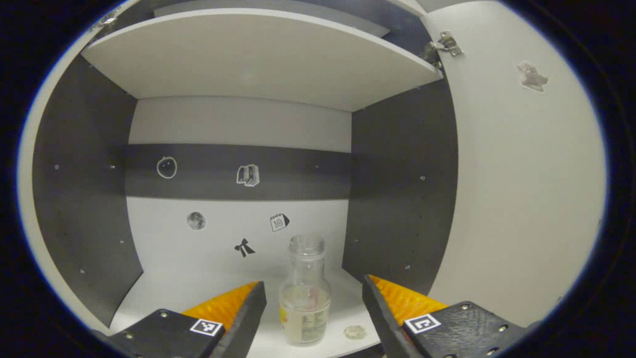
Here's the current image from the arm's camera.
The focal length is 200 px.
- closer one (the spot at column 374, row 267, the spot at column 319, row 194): spot at column 374, row 267
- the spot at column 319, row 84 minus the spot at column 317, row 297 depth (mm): 128
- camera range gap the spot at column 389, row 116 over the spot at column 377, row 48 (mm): 158
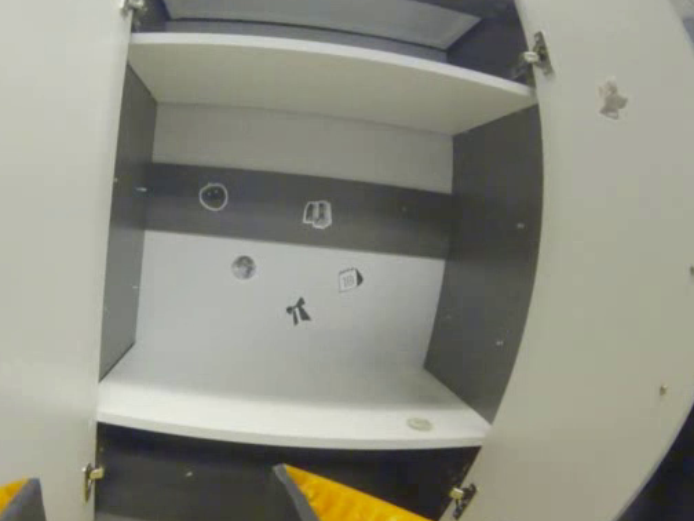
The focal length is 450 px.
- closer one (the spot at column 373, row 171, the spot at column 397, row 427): spot at column 397, row 427
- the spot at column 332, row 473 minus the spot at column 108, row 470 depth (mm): 144
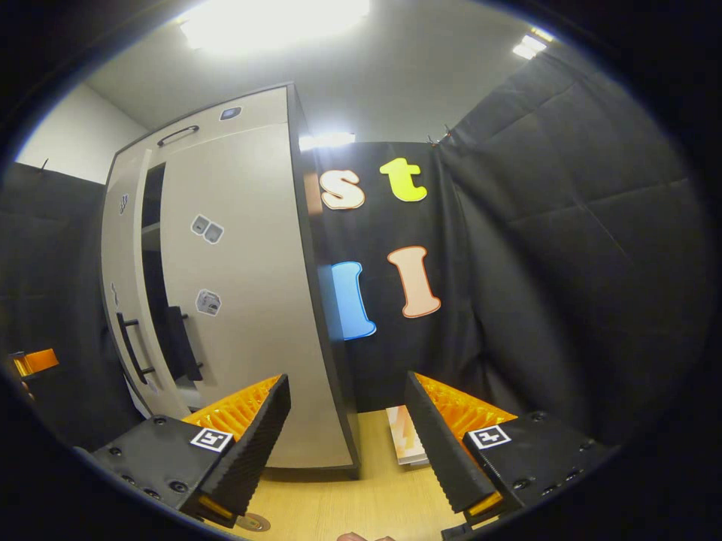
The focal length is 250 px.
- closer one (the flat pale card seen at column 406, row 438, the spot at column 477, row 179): flat pale card seen at column 406, row 438
